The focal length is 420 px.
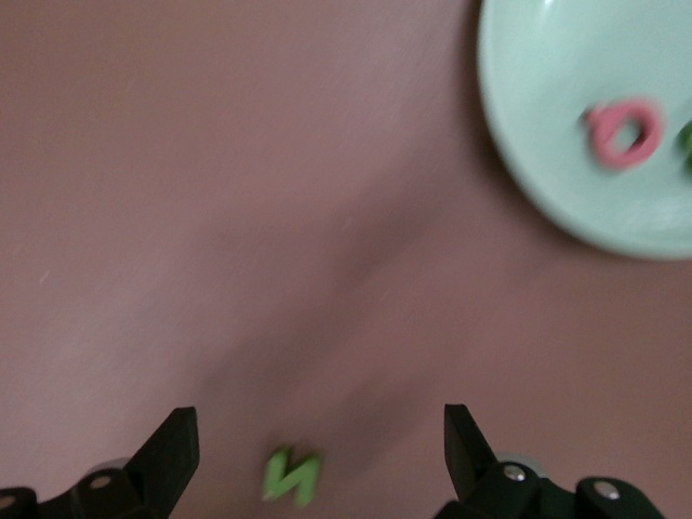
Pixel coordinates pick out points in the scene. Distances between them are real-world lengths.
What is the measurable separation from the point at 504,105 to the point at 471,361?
5.54 inches

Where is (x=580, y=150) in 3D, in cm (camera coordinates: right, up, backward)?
(11.8, 5.6, -21.2)

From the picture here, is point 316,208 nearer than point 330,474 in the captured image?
Yes

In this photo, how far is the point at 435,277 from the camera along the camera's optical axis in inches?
9.17

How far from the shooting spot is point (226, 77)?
0.694ft

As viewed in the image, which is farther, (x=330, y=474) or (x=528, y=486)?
(x=330, y=474)

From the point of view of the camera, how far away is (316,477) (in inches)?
10.35

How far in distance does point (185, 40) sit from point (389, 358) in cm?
20.1

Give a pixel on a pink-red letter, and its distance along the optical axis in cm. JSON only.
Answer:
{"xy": [624, 132], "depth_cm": 21.0}

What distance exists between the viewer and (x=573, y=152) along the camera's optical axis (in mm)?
212

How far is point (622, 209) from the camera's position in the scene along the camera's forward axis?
214mm

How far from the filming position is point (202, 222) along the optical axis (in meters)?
0.228

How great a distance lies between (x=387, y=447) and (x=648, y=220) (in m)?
0.194

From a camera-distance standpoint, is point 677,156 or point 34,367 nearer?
point 677,156

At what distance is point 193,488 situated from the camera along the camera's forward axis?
0.266m

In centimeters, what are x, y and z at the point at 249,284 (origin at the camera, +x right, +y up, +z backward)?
(-5.6, -1.3, -23.5)

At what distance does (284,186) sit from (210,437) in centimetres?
16.1

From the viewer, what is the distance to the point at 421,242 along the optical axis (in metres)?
0.229
